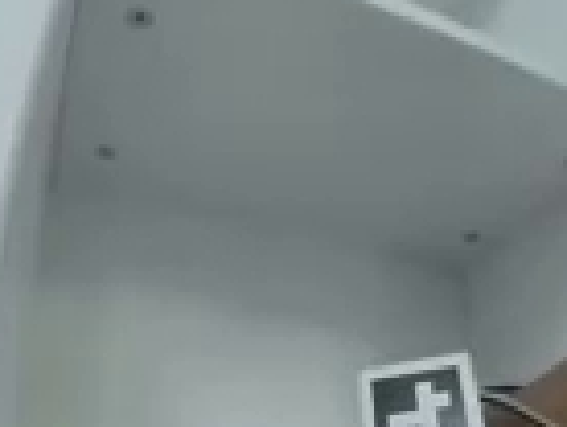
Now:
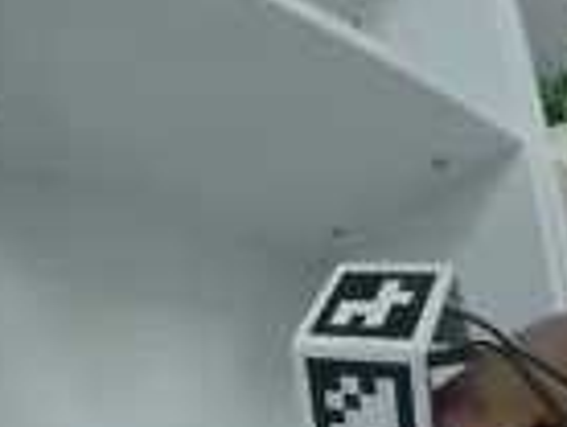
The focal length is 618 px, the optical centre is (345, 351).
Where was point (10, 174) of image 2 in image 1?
[151, 206]
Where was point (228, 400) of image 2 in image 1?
hidden
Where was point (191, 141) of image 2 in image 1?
[328, 160]
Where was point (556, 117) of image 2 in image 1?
out of view
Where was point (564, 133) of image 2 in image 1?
out of view
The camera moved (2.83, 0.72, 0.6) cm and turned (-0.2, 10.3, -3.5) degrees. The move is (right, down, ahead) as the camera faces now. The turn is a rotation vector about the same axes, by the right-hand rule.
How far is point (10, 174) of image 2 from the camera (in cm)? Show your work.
Same point in image 1: (151, 206)
Lens distortion: too large to triangulate
Estimated depth ≈ 42.8 cm
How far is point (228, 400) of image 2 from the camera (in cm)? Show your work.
Same point in image 1: hidden, so can't triangulate
Estimated depth ≈ 50.2 cm
